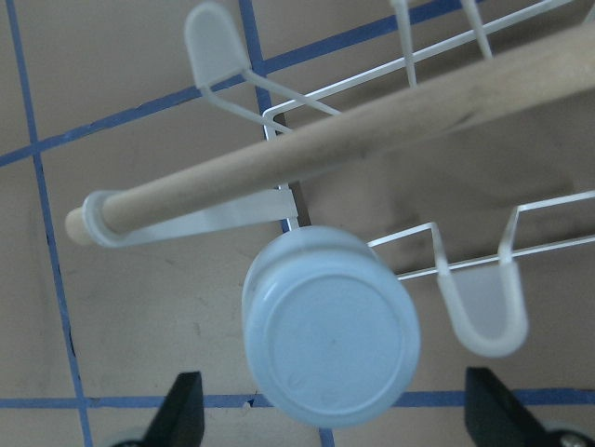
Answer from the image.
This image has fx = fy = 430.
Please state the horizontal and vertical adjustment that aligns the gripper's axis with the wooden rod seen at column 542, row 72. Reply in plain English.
You point straight at the wooden rod after moving 4.2 centimetres to the right and 9.8 centimetres up.
